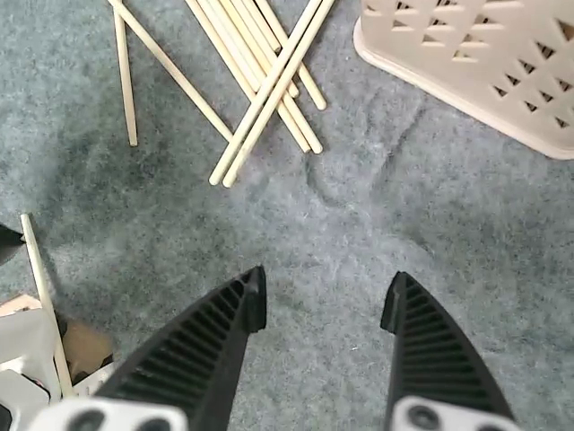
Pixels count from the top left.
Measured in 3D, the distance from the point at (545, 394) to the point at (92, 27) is 34 cm.
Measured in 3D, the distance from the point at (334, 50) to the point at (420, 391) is 20 cm.
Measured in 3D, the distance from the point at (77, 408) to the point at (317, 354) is 17 cm.
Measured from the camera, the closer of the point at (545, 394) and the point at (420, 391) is the point at (420, 391).
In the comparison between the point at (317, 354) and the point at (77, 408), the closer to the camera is the point at (77, 408).
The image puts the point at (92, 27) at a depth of 26 cm.
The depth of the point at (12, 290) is 26 cm.
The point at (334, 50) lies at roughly 24 cm from the camera.
